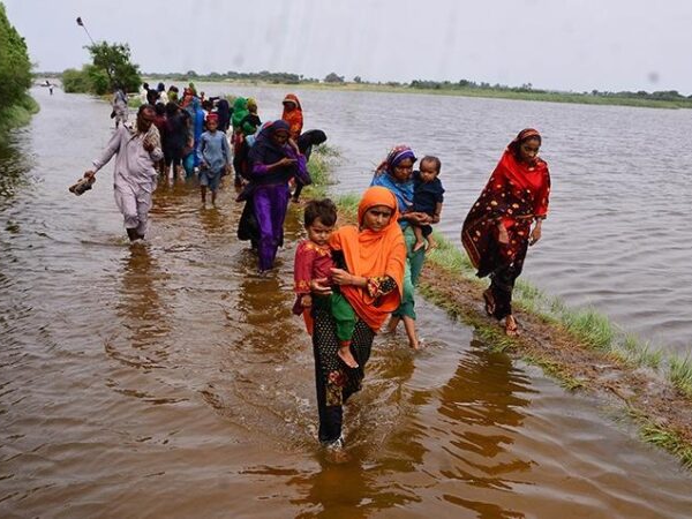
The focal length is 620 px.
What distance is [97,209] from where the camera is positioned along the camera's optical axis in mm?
10461

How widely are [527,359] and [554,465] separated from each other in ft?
5.52

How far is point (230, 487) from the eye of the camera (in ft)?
10.8

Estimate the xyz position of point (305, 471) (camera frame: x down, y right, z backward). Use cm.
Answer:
(117, -22, -347)

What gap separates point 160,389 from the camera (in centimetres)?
436

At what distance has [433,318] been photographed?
6.32m

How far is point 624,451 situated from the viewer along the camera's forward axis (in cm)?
395

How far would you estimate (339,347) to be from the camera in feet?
11.7

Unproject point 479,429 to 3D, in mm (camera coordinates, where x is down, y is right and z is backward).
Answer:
(1132, 888, -4105)

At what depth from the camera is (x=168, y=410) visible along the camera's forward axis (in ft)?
13.4

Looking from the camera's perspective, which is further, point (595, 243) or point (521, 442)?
point (595, 243)

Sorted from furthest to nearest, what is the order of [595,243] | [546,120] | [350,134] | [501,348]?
[546,120] > [350,134] > [595,243] > [501,348]

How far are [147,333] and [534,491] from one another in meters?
3.39

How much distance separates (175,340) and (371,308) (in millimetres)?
2317

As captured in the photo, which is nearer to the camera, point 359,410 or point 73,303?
point 359,410

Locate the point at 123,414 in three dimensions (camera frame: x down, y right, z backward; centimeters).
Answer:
(98, -139, -399)

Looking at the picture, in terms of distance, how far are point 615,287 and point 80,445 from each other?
21.7 feet

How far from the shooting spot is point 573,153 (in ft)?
85.2

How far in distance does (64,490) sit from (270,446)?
1096 mm

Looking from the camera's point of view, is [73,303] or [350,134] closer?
[73,303]

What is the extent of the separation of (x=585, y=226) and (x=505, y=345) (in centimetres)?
694

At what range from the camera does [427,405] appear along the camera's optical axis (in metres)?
4.40

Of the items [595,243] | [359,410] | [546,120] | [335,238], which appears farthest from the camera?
[546,120]
